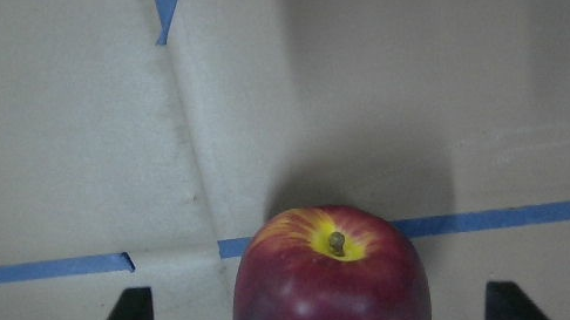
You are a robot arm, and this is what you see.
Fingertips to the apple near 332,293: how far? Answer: ~27 millimeters
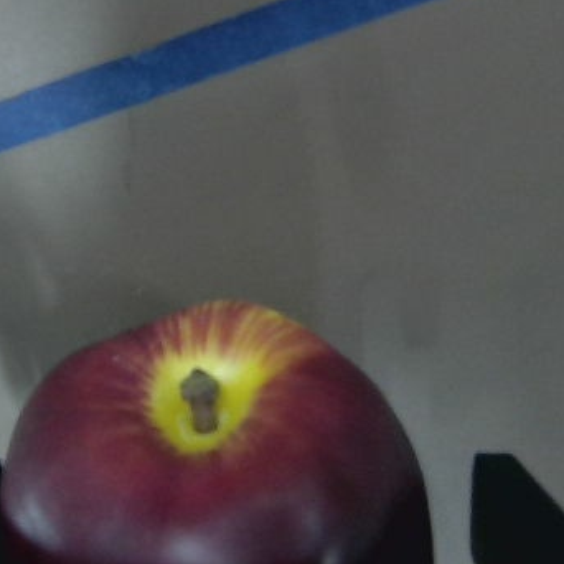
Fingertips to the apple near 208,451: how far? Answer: ~38 millimeters
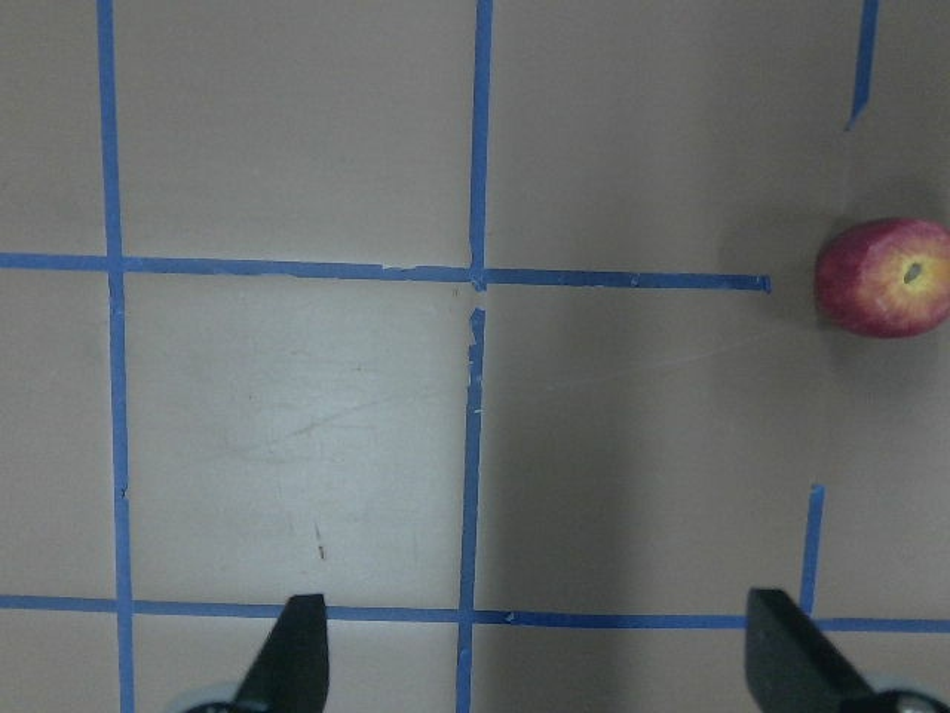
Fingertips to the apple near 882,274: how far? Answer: ~340 millimeters
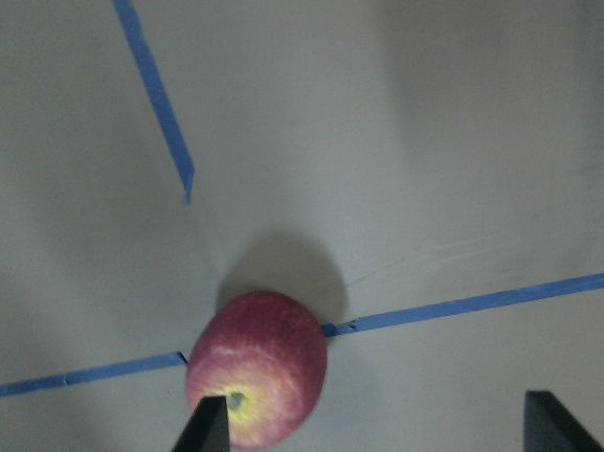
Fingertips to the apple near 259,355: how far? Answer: ~97 millimeters
